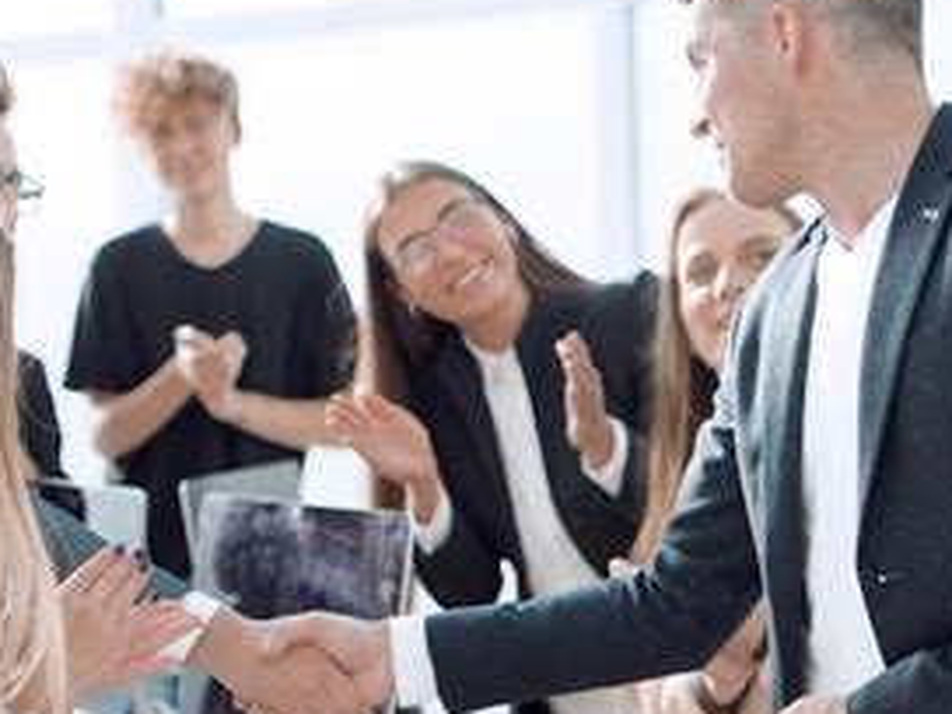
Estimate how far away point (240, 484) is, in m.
2.99
